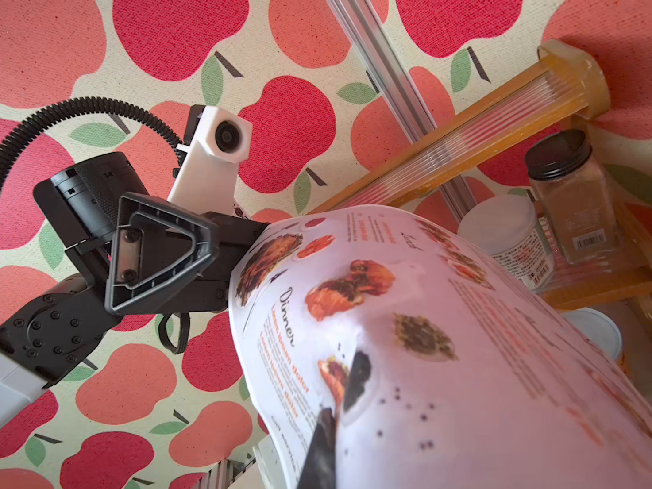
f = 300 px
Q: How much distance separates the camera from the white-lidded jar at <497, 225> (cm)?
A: around 27.6 centimeters
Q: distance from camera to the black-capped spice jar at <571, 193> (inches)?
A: around 9.5 inches
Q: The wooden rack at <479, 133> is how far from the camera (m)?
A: around 0.272 meters
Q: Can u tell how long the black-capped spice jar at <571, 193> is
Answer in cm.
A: around 10.6 centimeters
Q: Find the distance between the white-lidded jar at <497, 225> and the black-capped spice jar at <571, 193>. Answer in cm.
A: around 5.8 centimeters
